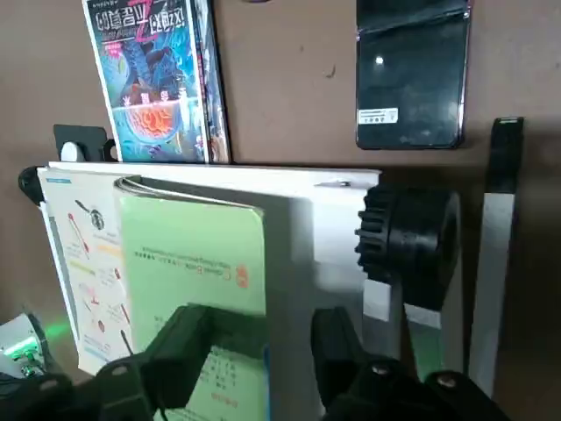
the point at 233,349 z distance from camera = 0.160 metres
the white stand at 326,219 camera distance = 0.154 metres
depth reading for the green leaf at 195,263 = 0.159 metres
